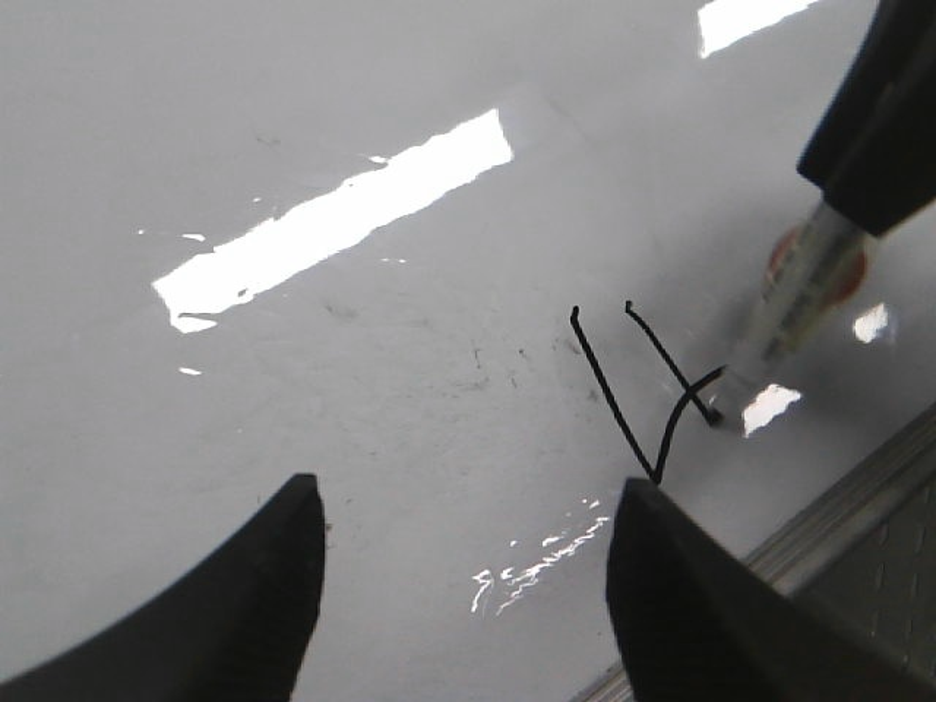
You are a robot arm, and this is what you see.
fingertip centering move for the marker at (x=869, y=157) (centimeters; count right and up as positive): [11, 4]
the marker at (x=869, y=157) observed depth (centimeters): 20
